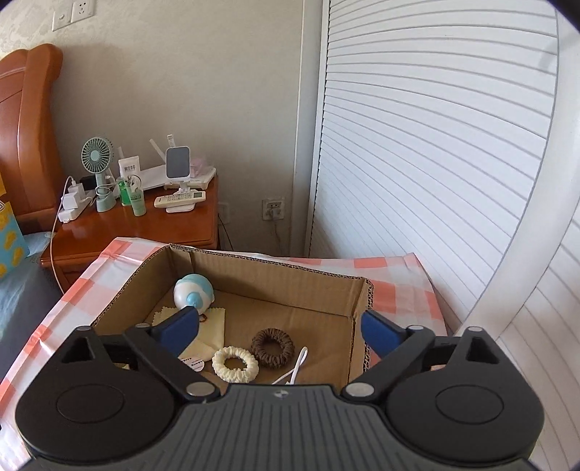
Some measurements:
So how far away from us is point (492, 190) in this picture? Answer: 24.5 centimeters.
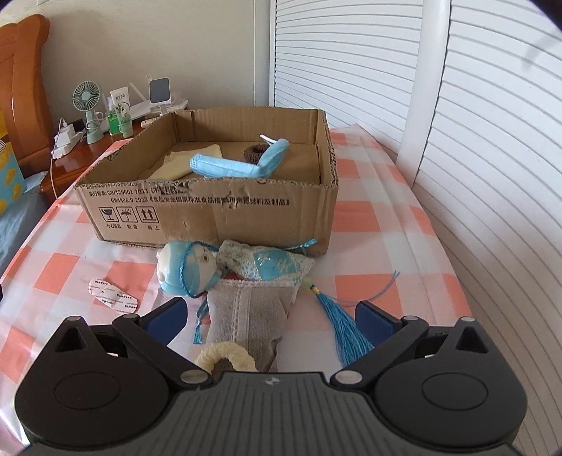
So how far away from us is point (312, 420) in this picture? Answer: 4.3 centimeters.
